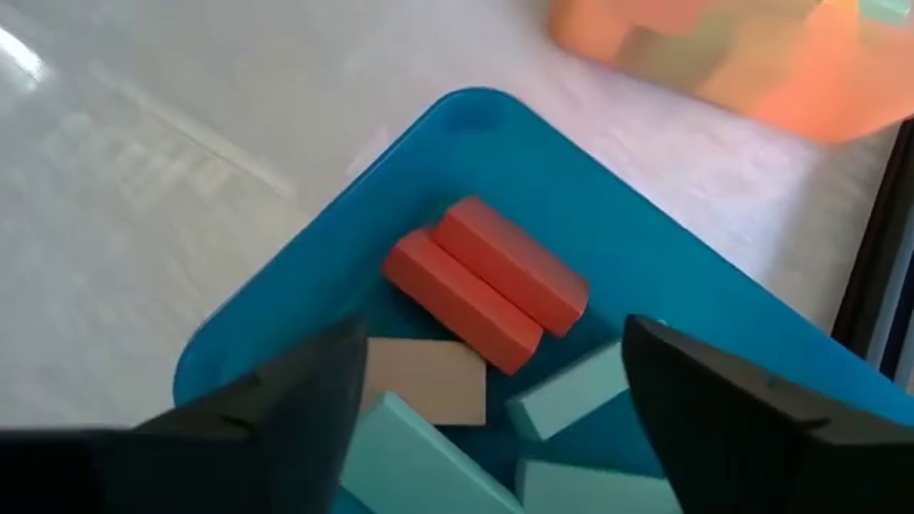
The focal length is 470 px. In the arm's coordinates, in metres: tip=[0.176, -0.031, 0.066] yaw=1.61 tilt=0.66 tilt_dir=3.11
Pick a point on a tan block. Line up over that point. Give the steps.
Tan block: pixel (426, 384)
Going straight down, the gripper lands at: (477, 355)
Gap right in the picture ≈ -0.017 m
Gap up in the picture ≈ -0.009 m
Picture right, in the arm's axes = (cos(yaw), sin(yaw)) = (cos(1.61), sin(1.61)) = (-0.039, 0.999)
Picture up, in the arm's axes = (-sin(yaw), cos(yaw)) = (-0.999, -0.039)
Move = gap right * picture right + gap up * picture up = -0.017 * (-0.039, 0.999) + (-0.009) * (-0.999, -0.039) = (0.010, -0.017) m
New position = tip + move = (0.176, -0.031) + (0.010, -0.017) = (0.186, -0.048) m
Length of the move = sqrt(0.010^2 + (-0.017)^2) = 0.01972 m
Lined up before the move (within 0.02 m)? 0.01972 < 0.02, so yes
